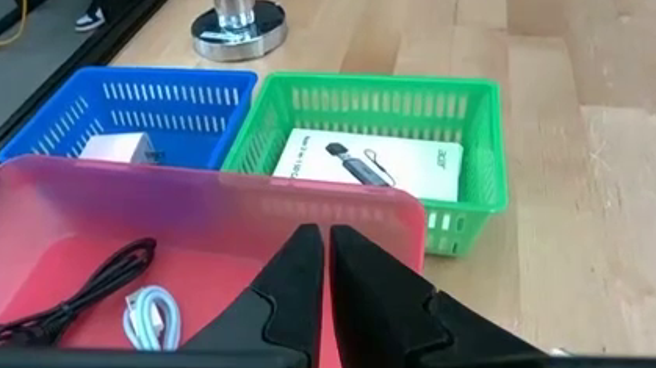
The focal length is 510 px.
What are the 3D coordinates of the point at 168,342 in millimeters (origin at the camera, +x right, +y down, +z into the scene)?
(-84, 83, 261)

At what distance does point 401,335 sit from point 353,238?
0.04m

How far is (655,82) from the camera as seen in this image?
413 millimetres

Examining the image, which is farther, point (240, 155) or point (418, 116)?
point (418, 116)

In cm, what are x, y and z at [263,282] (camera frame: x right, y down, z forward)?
(-1.0, 1.5, 7.8)

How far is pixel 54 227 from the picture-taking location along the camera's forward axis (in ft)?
1.06

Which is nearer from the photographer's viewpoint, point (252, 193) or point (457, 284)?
point (252, 193)

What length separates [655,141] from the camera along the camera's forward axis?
36.6 cm

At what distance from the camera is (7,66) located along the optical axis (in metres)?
2.41

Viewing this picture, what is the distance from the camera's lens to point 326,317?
276 millimetres

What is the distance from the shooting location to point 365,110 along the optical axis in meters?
0.36

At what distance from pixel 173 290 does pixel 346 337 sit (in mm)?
226

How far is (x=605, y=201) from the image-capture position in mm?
330

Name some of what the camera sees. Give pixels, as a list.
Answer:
- thin black cable [75, 306]
- coiled grey-blue cable [154, 317]

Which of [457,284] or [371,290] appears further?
[457,284]

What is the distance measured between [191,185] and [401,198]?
0.376 ft

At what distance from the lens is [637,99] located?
399 mm

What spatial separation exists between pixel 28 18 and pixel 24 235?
10.312 ft
